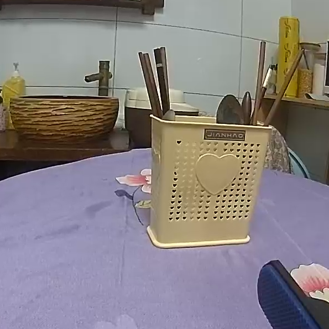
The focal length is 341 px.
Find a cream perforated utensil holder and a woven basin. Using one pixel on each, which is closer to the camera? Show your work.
Cream perforated utensil holder: at (206, 188), depth ≈ 39.1 cm
Woven basin: at (66, 117), depth ≈ 101.1 cm
Depths: 39.1 < 101.1
Answer: cream perforated utensil holder
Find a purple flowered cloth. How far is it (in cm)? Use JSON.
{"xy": [66, 295], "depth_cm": 29.9}
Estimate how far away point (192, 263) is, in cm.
37.0
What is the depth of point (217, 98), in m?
1.503
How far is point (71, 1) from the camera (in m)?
1.260
